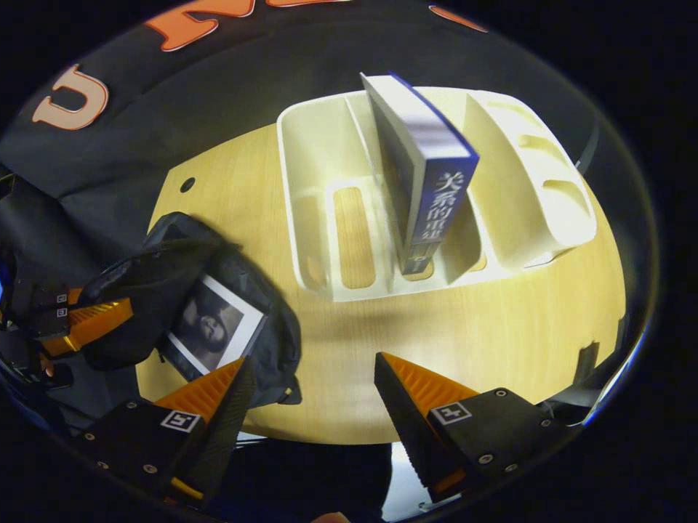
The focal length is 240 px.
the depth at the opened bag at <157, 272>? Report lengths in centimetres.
about 20.0 cm
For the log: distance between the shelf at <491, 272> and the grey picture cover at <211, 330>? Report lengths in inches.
about 17.2 in
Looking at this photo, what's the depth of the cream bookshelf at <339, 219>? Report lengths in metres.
about 0.378 m
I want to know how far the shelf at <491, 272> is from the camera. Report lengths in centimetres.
about 30.5 cm
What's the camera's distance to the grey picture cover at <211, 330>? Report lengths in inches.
about 11.8 in
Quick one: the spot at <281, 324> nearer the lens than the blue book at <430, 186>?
no
